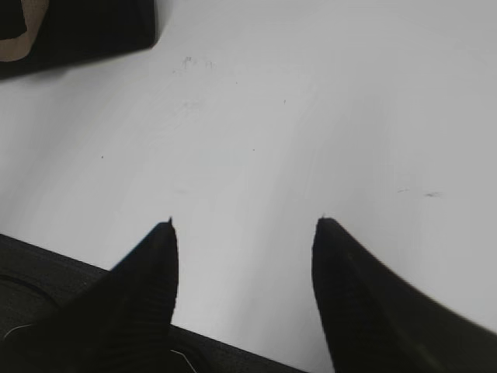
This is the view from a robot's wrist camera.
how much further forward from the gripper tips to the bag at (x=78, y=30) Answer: The bag at (x=78, y=30): 32 centimetres.
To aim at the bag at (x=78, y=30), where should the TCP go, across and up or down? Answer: That's 16 centimetres to the left and 4 centimetres up.
